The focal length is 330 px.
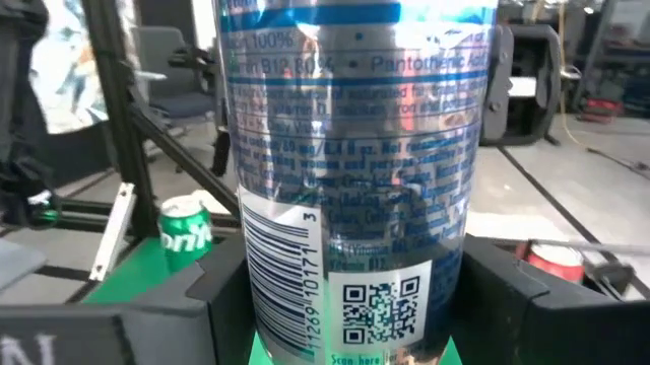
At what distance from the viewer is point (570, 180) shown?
9.427 ft

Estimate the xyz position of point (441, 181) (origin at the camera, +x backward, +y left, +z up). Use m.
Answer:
(-0.063, -0.022, 0.000)

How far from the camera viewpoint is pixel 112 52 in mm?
463

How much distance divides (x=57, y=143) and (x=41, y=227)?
199.6 centimetres

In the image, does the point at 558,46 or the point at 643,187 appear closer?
the point at 558,46

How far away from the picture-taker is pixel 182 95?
2.65 metres

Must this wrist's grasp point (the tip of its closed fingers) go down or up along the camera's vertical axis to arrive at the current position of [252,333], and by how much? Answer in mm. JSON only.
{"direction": "down", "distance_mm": 21}

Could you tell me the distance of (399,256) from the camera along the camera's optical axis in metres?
0.06

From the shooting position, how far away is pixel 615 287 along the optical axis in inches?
19.26

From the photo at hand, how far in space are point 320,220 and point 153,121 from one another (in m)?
0.53

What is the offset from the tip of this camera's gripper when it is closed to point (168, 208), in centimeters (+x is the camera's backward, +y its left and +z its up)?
(-33.1, 21.7, -1.9)

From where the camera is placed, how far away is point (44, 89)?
6.750 feet

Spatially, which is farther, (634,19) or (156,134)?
(634,19)

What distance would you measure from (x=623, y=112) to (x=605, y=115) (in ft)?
0.64

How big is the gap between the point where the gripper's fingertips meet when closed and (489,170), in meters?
3.36

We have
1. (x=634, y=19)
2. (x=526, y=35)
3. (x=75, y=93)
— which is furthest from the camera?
(x=634, y=19)

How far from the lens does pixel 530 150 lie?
11.707 ft

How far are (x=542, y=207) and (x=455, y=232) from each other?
2.91 metres

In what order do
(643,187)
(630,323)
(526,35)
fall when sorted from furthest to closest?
(643,187), (526,35), (630,323)

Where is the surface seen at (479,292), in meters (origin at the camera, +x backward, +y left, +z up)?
(-0.077, -0.037, -0.026)

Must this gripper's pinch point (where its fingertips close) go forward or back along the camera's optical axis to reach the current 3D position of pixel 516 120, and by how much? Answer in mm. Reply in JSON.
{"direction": "forward", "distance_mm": 78}

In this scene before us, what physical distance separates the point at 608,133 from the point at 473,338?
5.47 meters

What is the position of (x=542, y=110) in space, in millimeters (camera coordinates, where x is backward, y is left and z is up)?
(-178, -119, 38)

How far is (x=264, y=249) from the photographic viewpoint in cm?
6.9

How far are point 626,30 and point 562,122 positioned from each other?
3.830 feet

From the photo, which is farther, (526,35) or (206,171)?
(206,171)

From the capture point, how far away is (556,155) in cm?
341.4
